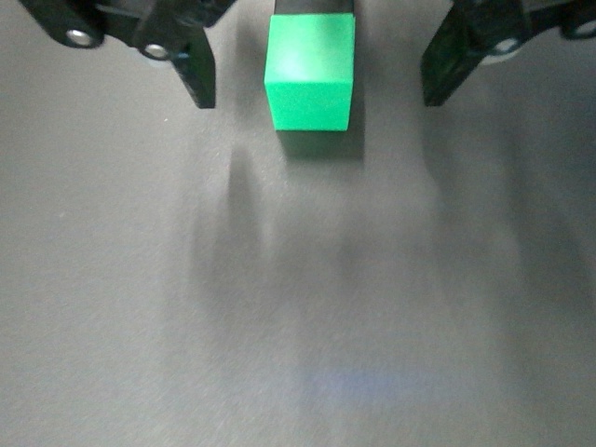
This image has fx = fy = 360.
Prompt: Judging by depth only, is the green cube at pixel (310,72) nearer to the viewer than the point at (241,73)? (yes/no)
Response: yes

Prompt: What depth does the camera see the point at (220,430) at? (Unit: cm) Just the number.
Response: 13.6

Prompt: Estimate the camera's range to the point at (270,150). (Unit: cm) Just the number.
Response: 17.3

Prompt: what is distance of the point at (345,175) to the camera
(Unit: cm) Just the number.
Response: 16.7

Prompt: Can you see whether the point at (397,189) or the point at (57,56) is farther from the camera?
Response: point at (57,56)

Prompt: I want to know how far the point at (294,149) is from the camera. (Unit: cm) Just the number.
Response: 17.3

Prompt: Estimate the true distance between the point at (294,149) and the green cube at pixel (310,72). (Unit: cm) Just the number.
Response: 4.2

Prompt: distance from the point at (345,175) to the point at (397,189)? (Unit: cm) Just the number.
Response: 2.4

